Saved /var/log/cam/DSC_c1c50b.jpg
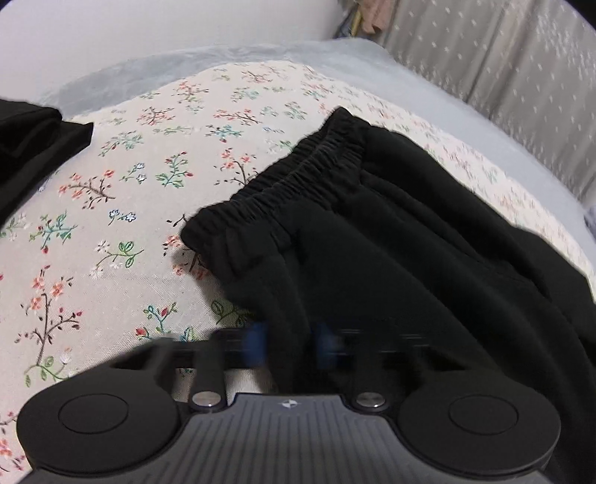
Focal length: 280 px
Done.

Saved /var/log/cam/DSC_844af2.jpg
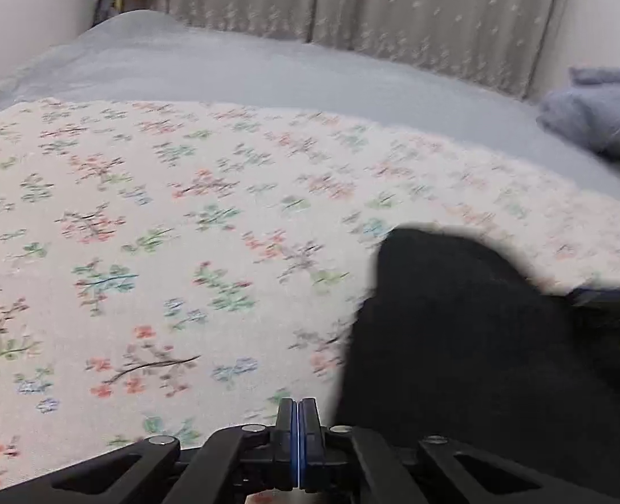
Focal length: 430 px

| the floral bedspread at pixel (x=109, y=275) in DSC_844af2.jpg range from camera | 234 mm |
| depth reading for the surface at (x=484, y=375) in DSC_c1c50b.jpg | 61 mm |
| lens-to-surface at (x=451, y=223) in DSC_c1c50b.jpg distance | 204 mm |
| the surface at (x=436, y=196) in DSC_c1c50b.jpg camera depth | 211 mm |
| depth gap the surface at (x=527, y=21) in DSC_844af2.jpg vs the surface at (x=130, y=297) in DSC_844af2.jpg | 1641 mm |
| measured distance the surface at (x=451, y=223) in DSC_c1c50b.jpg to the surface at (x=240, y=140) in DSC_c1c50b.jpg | 212 mm |
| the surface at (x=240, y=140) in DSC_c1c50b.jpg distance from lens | 257 mm |
